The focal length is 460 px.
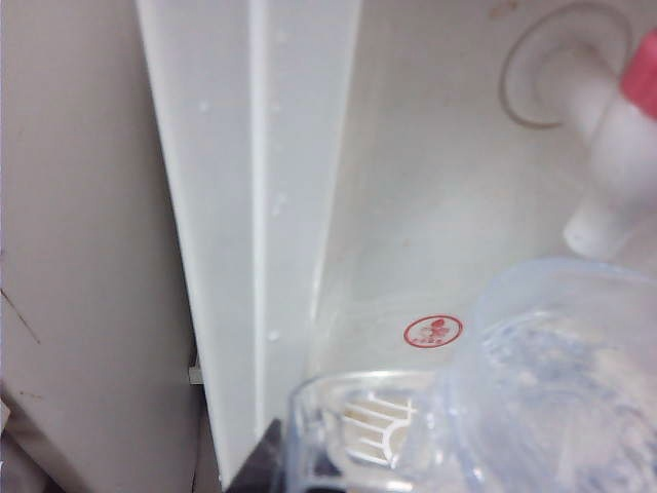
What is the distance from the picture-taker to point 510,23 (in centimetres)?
11.6

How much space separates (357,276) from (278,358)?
0.048 meters

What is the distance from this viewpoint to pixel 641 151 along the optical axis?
85mm

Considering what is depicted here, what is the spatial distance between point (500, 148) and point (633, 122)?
0.188 ft

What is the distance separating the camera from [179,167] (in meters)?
0.093

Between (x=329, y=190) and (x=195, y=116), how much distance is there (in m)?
0.031

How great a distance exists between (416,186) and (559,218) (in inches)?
2.20

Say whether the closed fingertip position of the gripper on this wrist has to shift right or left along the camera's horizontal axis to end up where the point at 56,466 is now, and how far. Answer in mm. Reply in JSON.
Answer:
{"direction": "left", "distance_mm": 152}

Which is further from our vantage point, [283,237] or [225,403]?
[225,403]

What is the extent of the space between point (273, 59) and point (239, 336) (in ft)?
0.274

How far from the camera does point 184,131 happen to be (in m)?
0.087

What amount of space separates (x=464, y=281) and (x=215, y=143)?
12.5 cm

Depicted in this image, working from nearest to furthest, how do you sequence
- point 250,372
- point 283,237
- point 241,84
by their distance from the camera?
point 241,84 → point 283,237 → point 250,372

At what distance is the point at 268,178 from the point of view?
0.095m

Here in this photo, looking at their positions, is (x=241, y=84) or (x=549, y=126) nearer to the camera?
(x=241, y=84)

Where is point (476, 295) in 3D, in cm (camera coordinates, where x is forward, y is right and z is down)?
(19.0, 5.7, 1.9)

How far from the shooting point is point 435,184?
0.149 m

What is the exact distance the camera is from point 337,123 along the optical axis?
0.088 metres

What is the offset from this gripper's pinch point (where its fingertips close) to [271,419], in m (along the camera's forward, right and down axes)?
(0.080, -0.015, 0.026)

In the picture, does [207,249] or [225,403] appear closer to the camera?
[207,249]

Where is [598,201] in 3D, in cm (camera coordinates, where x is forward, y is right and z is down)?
(9.9, 5.5, -1.0)

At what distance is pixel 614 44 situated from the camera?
120 mm

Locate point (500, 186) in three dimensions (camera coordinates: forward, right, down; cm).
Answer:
(15.1, 5.3, -2.0)

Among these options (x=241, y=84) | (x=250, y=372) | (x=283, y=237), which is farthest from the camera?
(x=250, y=372)

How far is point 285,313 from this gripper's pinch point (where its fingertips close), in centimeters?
4.0

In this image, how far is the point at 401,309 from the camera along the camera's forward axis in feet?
0.637
